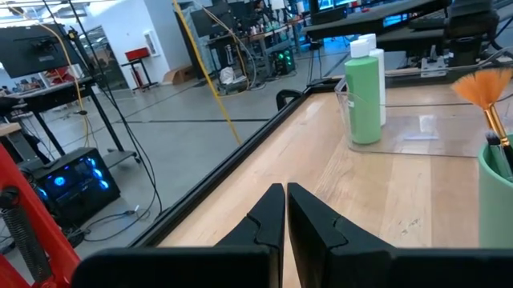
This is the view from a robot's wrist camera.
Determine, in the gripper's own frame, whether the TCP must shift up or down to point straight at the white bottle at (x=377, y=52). In the gripper's own frame, the vertical direction toward the white bottle at (x=377, y=52) is up.
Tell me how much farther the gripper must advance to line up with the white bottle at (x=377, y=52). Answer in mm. Only counting the approach direction, the white bottle at (x=377, y=52) is forward of the fingertip plane by 333 mm.
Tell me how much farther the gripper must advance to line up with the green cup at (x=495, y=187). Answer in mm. Only counting the approach direction, the green cup at (x=495, y=187) is forward of the fingertip plane by 31 mm.
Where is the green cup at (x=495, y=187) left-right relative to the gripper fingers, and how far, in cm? The sideways correction needed to align the end effector with the green cup at (x=495, y=187) is 12.2 cm to the right.
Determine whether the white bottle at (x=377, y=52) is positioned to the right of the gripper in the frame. Yes
